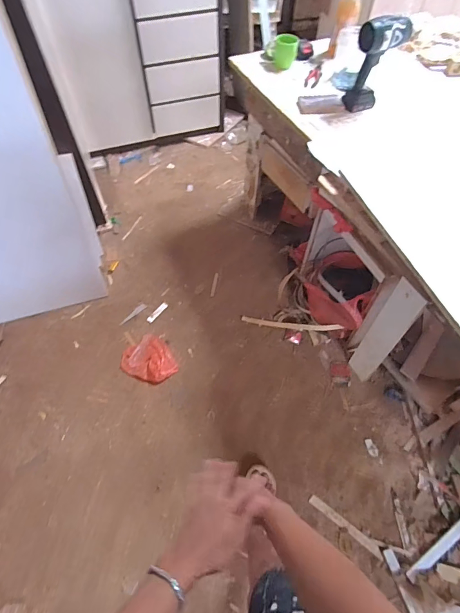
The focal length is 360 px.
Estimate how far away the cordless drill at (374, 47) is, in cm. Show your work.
Opposite edges: (399, 15), (347, 111)
Physical size ≈ 36.1 cm
Size in pixels = √((399 - 347)² + (111 - 15)²) = 109 px
Depth = focal length × physical size / size in pixels = 360 × 36.1 / 109 = 119.2 cm
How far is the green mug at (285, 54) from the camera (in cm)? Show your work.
Opposite edges: (283, 33), (283, 70)
Physical size ≈ 14.7 cm
Size in pixels = 70 - 33 = 37 px
Depth = focal length × physical size / size in pixels = 360 × 14.7 / 37 = 143.0 cm
